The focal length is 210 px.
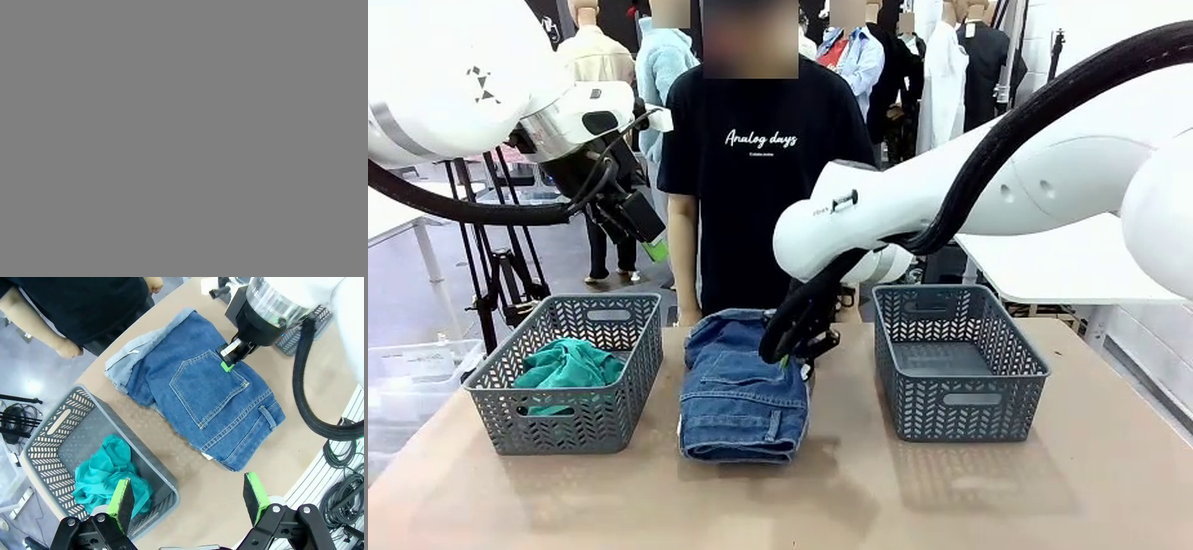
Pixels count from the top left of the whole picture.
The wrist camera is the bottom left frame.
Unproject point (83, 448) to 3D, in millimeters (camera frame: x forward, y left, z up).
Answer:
(478, 247, -86)

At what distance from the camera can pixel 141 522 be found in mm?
404

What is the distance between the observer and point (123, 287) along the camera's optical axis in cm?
52.4

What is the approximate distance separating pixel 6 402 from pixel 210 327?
2.066 meters

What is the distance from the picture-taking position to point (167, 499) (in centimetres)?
41.0

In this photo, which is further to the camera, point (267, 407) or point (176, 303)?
point (176, 303)

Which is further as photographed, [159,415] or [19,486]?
[19,486]

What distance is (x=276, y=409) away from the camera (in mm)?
401

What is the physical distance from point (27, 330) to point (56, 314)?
0.405 feet

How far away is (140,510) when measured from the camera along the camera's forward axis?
42.7cm

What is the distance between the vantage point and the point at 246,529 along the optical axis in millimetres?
433

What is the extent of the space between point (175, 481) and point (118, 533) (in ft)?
1.161

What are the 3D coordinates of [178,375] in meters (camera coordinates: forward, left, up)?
(0.428, 0.005, 0.083)

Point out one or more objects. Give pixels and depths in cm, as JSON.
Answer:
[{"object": "jeans", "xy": [210, 402], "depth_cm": 40.4}]

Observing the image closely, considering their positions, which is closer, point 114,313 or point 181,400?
point 181,400

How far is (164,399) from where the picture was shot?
411 millimetres

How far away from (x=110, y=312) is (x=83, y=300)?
0.111 m

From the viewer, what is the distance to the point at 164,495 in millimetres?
451
